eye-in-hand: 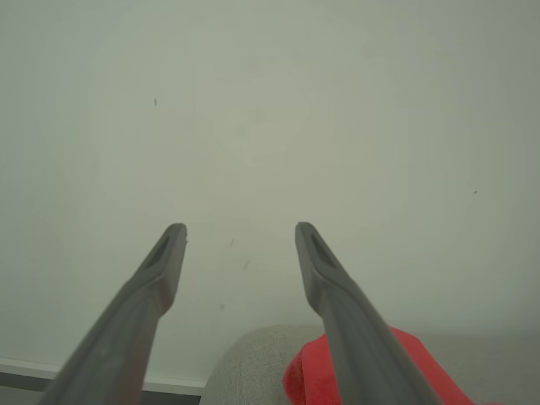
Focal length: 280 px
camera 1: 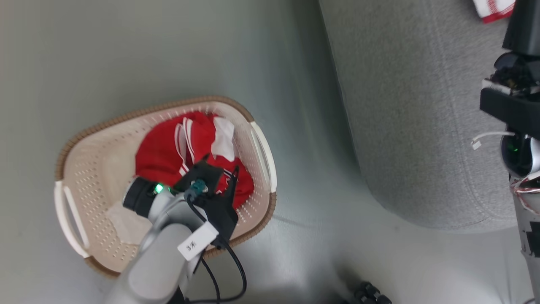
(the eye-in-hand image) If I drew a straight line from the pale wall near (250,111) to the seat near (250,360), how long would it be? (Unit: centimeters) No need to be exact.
The distance from the pale wall near (250,111) to the seat near (250,360) is 33cm.
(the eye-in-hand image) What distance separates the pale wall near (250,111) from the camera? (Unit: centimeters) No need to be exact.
The camera sees the pale wall near (250,111) at a depth of 41cm.
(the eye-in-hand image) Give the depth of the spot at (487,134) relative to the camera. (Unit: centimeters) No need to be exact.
From the lens, the spot at (487,134) is about 46cm away.
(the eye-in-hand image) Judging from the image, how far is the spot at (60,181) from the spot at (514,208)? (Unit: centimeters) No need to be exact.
The spot at (514,208) lies at a distance from the spot at (60,181) of about 74cm.
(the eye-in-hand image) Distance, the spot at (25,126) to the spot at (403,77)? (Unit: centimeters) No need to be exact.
The vector from the spot at (25,126) to the spot at (403,77) has a length of 56cm.
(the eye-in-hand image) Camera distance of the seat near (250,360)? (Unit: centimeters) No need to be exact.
In camera coordinates, the seat near (250,360) has a depth of 28cm.
